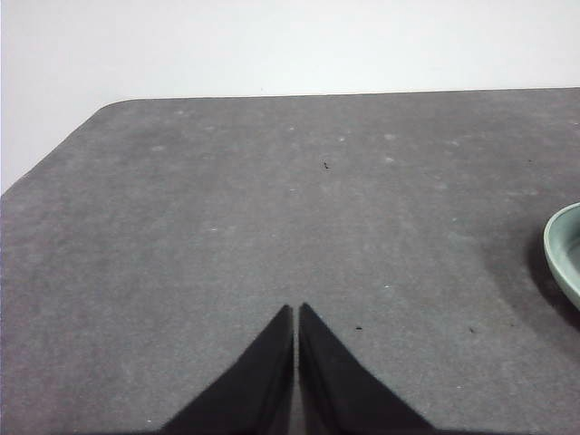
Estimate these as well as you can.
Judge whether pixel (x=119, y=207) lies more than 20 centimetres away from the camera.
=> yes
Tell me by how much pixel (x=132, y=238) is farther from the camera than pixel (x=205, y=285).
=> about 5.1 centimetres
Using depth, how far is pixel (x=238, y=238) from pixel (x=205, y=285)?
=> about 6.2 centimetres
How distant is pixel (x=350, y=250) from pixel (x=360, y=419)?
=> about 27.4 centimetres
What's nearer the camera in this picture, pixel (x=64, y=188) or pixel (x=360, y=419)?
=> pixel (x=360, y=419)
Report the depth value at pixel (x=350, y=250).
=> about 34.1 centimetres
